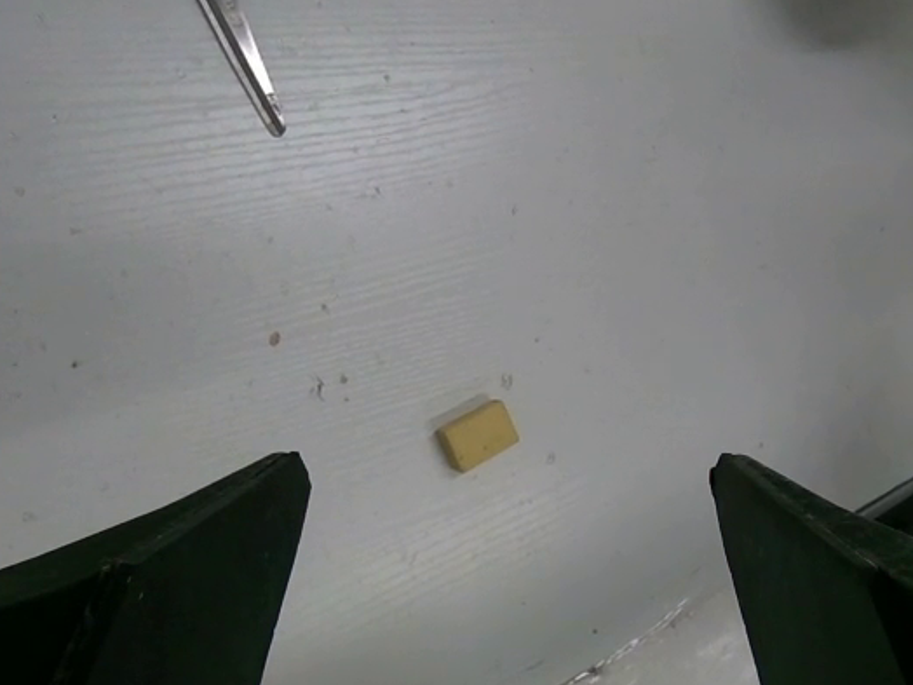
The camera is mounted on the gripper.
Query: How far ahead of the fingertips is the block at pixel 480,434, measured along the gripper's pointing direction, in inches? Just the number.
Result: 4.0
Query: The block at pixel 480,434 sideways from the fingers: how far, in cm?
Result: 2.0 left
